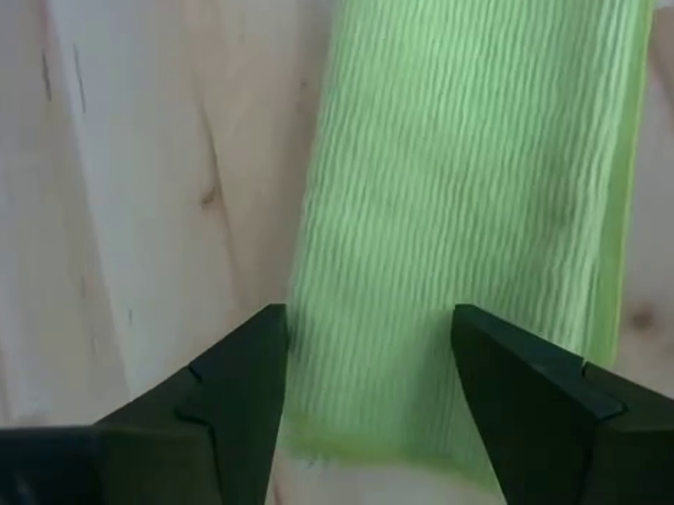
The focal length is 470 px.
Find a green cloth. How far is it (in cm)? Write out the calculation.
Pixel: (470, 196)
Endpoints: (305, 206), (623, 241)
Size in pixels = sqrt((623 - 305)^2 + (241 - 206)^2) = 320 px
Physical size ≈ 7.9 cm
Distance = focal length * physical size / size in pixels = 470 * 7.9 / 320 = 11.6 cm
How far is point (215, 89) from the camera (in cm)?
14.3
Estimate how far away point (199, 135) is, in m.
0.14
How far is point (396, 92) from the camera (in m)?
0.12
